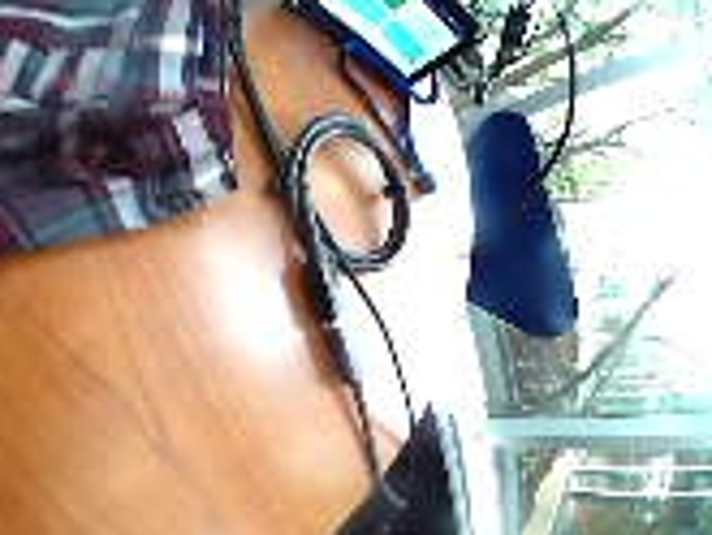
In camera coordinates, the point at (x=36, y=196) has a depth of 8.2 centimetres.
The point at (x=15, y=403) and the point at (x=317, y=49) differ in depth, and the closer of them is the point at (x=15, y=403).
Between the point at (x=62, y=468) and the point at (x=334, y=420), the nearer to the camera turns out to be the point at (x=62, y=468).
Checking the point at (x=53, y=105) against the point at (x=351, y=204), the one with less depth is the point at (x=53, y=105).
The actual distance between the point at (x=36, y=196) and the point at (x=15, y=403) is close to 7.6 centimetres.
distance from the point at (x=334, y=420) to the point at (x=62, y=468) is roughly 13.4 centimetres
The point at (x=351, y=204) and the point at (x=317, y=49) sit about 13.5 centimetres from each other.
